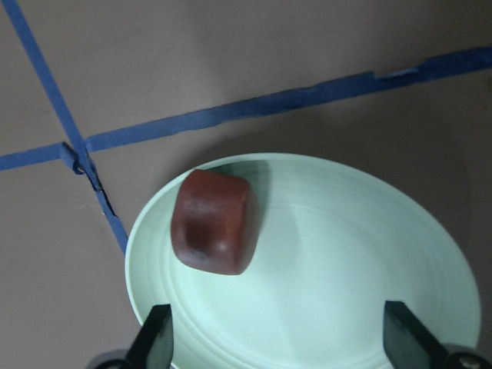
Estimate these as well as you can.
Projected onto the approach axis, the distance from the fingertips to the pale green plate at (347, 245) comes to 4.1 cm.
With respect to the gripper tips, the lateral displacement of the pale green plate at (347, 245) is 4.3 cm to the right.
